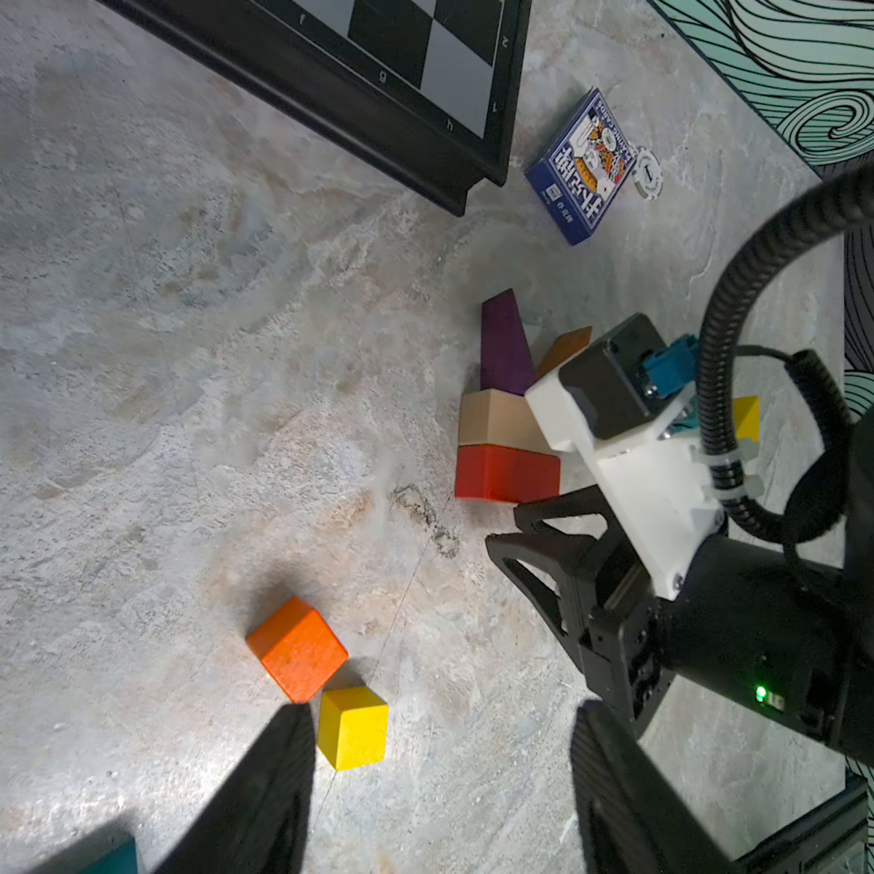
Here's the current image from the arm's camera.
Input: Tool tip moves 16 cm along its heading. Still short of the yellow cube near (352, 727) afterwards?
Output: nope
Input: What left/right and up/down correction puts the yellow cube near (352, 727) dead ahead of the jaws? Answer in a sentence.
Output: Go 4.0 cm left and 12.3 cm down.
